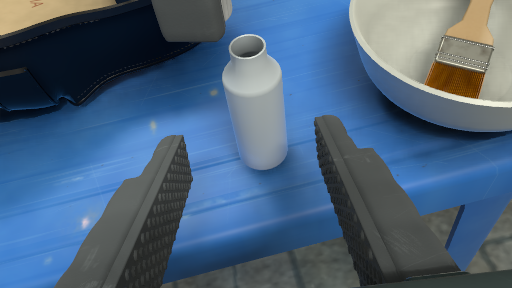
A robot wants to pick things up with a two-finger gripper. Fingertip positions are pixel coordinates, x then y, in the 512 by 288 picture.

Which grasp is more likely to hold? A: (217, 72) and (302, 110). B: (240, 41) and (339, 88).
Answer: A

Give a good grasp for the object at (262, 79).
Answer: [[220, 75], [293, 113]]

